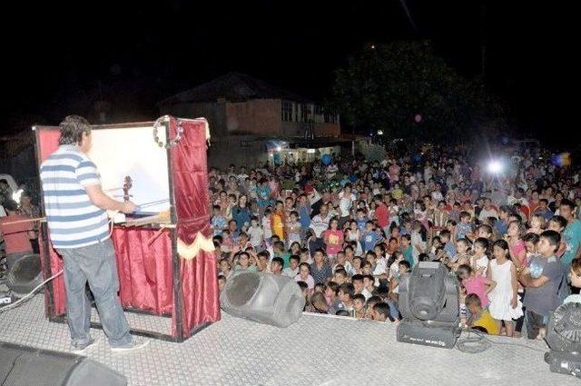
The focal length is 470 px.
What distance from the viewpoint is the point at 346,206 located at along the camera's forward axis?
1040cm

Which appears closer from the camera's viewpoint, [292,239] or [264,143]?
[292,239]

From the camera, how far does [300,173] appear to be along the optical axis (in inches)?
707

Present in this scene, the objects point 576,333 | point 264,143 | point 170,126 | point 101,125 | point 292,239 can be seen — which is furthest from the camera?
point 264,143

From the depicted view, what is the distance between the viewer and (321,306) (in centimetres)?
610

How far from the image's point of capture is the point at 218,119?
2923cm

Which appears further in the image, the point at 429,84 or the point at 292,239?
the point at 429,84

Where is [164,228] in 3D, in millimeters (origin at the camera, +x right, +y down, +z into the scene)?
(-1053, 296, 3895)

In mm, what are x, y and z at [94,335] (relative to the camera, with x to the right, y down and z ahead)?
(-1710, 1246, 4066)

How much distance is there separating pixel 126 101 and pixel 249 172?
3392cm

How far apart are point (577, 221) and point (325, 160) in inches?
737

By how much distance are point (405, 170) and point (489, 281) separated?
11.3 metres

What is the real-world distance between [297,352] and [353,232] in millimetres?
5273

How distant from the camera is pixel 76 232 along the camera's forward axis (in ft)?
11.2

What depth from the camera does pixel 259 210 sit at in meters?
11.6

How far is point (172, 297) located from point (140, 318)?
30.8 inches

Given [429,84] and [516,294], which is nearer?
[516,294]

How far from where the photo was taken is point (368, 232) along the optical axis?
8.69 meters

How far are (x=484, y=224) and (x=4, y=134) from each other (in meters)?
28.9

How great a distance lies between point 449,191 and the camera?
1139cm

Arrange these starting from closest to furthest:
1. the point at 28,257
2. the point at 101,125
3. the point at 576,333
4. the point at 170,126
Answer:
the point at 576,333, the point at 170,126, the point at 101,125, the point at 28,257

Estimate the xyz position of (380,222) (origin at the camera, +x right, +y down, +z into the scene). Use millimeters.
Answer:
(1872, 602, 9641)

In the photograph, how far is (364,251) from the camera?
28.2ft
